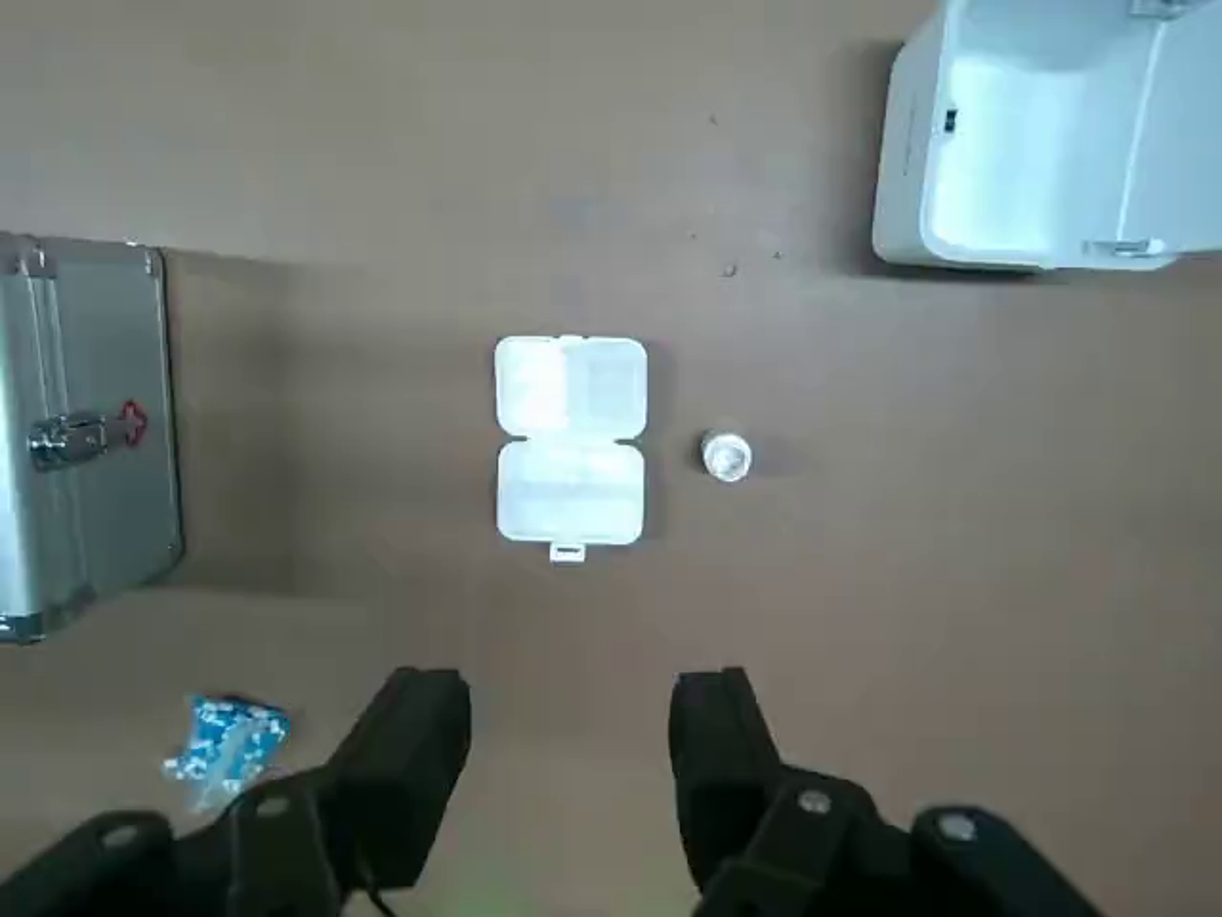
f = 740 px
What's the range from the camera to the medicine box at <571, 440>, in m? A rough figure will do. Roughly 0.55 meters.
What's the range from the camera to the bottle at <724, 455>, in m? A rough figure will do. Roughly 0.53 meters.
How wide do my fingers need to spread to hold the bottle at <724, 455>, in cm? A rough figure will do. Just about 4 centimeters.
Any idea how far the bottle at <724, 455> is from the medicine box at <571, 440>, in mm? Around 113 millimeters, point to point.
